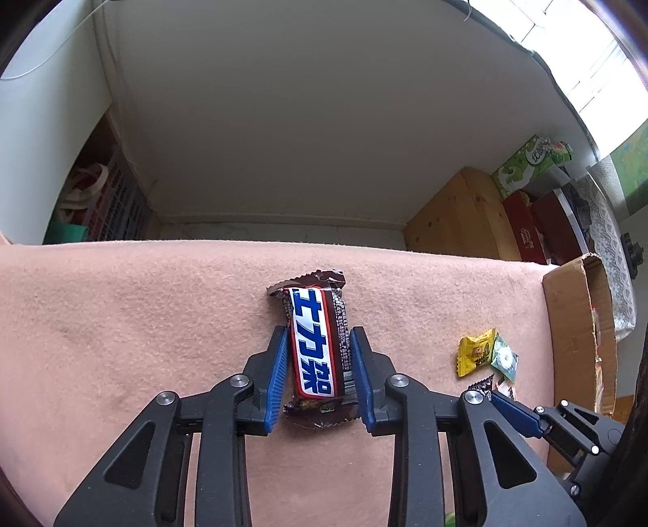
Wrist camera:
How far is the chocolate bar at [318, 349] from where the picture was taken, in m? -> 0.110 m.
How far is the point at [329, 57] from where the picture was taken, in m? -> 0.336 m.
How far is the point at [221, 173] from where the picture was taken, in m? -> 0.620 m.
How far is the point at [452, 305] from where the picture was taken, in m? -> 0.156 m.
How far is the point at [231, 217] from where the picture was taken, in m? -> 0.831 m.
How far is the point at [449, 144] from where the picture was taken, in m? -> 0.564 m.
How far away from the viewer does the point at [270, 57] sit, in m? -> 0.324 m.
